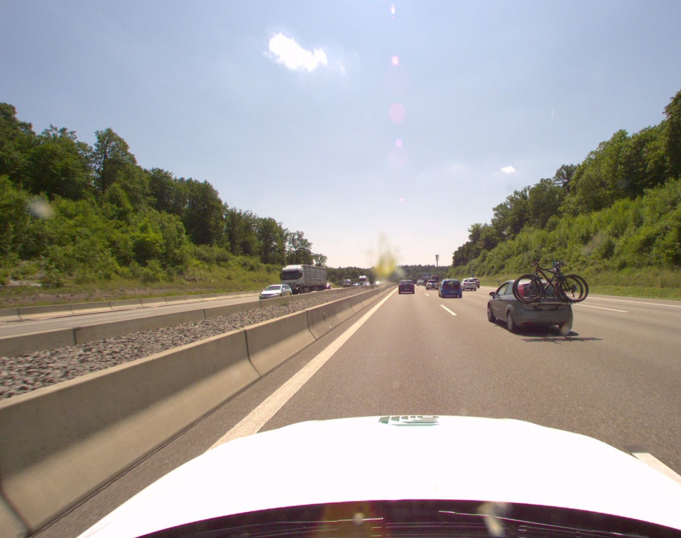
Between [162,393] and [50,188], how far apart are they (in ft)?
230

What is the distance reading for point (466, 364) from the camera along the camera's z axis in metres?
6.17

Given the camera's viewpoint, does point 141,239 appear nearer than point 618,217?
No

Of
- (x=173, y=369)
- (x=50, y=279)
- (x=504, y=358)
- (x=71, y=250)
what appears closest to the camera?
(x=173, y=369)

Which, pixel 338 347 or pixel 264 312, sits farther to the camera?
pixel 264 312

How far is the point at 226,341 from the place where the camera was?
215 inches

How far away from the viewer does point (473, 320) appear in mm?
12346

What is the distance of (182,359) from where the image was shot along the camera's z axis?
14.6 ft

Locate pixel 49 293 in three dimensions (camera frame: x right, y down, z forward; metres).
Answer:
(-23.50, 2.08, 35.20)

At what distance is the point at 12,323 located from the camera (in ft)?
85.6

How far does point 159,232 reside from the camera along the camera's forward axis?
5936 centimetres

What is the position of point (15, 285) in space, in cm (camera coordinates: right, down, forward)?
(-2499, 137, 3400)

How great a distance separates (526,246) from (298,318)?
70716 mm

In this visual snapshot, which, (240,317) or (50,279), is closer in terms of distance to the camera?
(240,317)

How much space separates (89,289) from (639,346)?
4393 centimetres

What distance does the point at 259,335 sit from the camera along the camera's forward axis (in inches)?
259

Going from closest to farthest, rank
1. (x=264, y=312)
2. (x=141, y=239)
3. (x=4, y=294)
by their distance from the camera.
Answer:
(x=264, y=312) < (x=4, y=294) < (x=141, y=239)

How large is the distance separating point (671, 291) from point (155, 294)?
165 feet

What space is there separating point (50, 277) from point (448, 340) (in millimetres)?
39015

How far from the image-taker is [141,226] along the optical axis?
5346 cm

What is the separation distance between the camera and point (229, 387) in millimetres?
5109

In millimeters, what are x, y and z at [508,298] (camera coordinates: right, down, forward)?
(4853, 831, 9901)

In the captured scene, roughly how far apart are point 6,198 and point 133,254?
14001 mm
